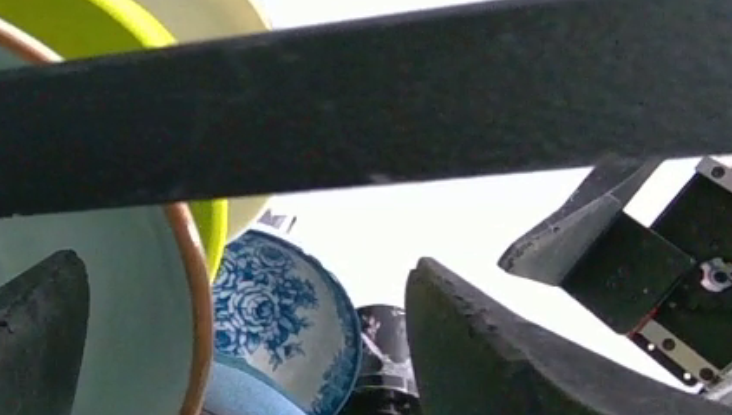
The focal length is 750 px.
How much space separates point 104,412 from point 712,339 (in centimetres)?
32.1

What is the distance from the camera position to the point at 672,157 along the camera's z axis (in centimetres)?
5.1

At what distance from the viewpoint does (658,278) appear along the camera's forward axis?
385 millimetres

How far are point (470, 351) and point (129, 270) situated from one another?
0.055 m

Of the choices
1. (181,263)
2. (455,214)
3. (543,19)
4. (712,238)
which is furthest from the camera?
(455,214)

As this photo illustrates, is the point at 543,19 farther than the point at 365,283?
No

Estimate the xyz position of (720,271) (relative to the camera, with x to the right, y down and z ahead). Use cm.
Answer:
(16.5, 3.0, 38.2)

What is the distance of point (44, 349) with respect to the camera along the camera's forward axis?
110mm

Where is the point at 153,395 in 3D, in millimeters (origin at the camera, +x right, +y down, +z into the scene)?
(-37, 33, 128)

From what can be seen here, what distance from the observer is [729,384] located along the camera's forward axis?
294 millimetres

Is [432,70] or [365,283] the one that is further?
[365,283]

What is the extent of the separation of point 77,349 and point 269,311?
0.780 ft

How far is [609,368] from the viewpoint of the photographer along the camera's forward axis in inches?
3.71

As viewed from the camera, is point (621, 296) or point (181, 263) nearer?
point (181, 263)

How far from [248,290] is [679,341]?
204 mm

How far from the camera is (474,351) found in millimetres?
105

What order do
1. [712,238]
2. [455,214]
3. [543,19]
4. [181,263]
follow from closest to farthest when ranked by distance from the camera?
1. [543,19]
2. [181,263]
3. [712,238]
4. [455,214]

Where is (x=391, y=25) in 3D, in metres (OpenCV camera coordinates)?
(0.001, -0.012, 0.049)

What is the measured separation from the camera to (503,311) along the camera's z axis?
116 millimetres

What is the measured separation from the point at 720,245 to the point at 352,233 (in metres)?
0.463

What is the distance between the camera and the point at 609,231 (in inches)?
15.56

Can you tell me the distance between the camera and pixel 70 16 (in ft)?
0.520

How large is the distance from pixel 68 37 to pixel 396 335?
1.225 feet
